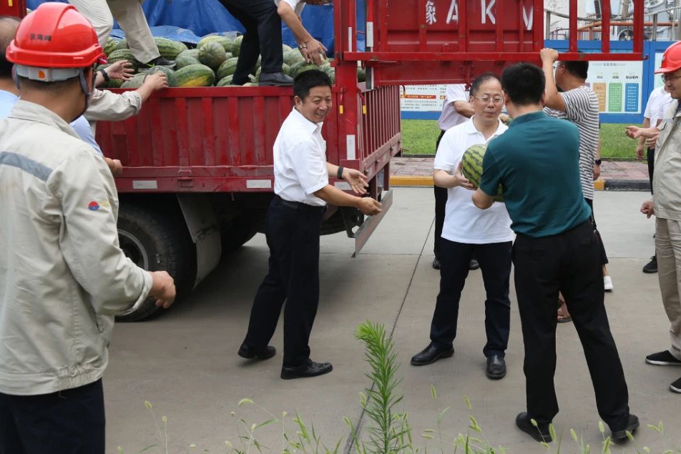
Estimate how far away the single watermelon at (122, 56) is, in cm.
582.0
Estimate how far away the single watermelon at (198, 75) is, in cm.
569.9
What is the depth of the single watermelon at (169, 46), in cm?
641.4
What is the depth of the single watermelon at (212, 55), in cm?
612.9
